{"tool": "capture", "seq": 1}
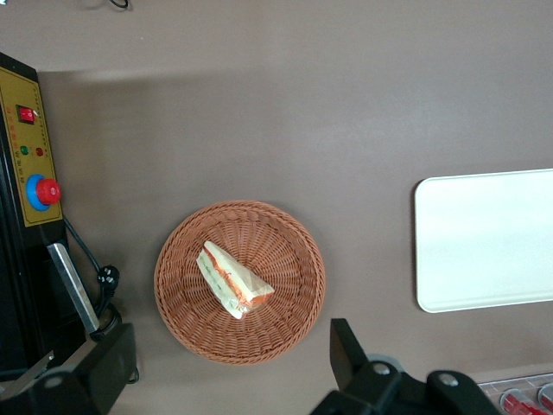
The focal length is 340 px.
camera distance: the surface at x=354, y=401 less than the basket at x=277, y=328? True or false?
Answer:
True
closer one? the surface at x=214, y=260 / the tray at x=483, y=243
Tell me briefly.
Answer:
The surface at x=214, y=260, it seems.
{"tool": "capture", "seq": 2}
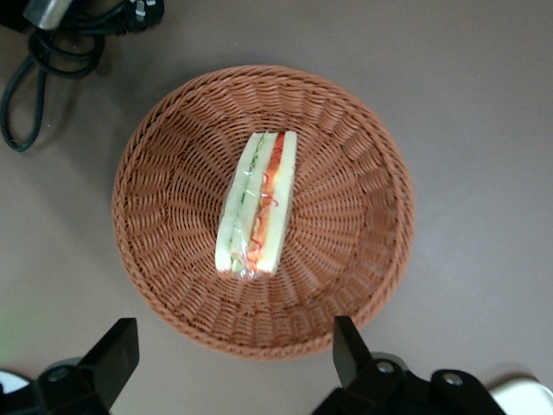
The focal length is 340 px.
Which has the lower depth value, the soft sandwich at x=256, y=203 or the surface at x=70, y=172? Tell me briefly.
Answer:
The soft sandwich at x=256, y=203, it seems.
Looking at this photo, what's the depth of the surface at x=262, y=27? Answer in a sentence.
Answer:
It's 335 millimetres away.
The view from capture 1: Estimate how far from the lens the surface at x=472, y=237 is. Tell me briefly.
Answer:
651 millimetres from the camera.
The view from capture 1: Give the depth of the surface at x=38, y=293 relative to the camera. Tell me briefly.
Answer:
Close to 494 millimetres.
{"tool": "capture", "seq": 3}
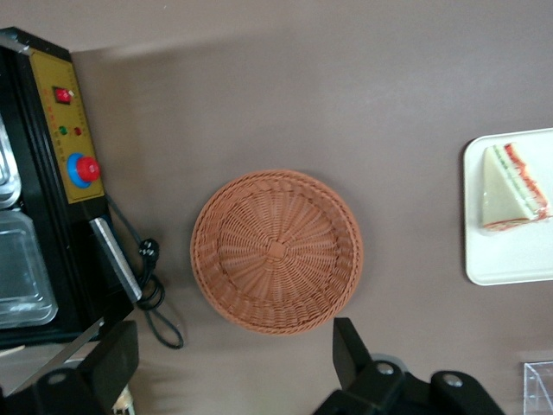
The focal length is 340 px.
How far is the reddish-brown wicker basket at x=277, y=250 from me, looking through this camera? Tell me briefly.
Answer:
Looks like 609 millimetres.
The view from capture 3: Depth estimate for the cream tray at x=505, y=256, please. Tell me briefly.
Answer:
Approximately 596 millimetres.
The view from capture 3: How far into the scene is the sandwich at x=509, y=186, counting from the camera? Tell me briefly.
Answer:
Around 532 millimetres.
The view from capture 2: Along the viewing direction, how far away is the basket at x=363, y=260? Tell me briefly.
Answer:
357 millimetres from the camera.
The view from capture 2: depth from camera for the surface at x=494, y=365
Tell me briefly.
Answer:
399 millimetres from the camera.
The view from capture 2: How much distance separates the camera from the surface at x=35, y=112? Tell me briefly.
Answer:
Somewhere near 361 millimetres.
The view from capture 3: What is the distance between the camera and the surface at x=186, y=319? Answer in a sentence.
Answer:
The surface at x=186, y=319 sits about 665 millimetres away.
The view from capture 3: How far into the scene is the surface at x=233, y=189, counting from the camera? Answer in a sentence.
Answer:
The camera is 558 millimetres from the surface at x=233, y=189.
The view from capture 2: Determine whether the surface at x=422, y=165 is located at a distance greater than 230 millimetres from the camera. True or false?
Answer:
True
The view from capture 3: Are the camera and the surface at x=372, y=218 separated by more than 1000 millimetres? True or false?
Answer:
False
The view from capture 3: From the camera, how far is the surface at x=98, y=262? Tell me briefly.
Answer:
565 millimetres, roughly.
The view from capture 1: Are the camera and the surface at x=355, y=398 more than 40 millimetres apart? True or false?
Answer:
True
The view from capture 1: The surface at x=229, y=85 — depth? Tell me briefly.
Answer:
592 millimetres or so.
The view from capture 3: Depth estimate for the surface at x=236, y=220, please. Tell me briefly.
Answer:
603 millimetres.
